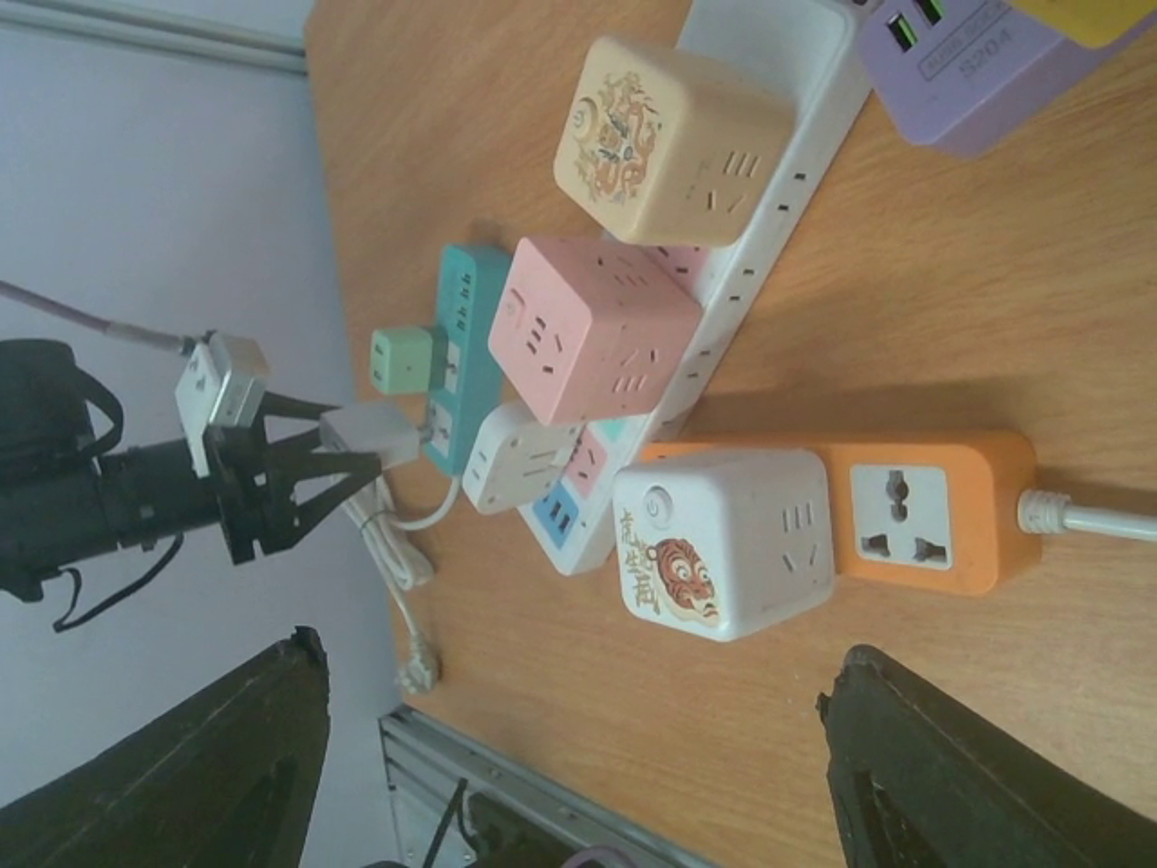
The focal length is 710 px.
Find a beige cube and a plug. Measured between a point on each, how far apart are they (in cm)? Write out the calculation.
Beige cube: at (673, 143), depth ≈ 22.2 cm
Plug: at (720, 528), depth ≈ 22.0 cm
Gap across the image ≈ 12.1 cm
Depth gap = 22.2 - 22.0 = 0.2 cm
Total distance = √(gap across the image² + depth gap²) = √(12.1² + 0.2²) = 12.1 cm
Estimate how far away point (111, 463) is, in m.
0.40
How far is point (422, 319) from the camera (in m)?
0.58
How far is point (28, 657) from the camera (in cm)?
59.0
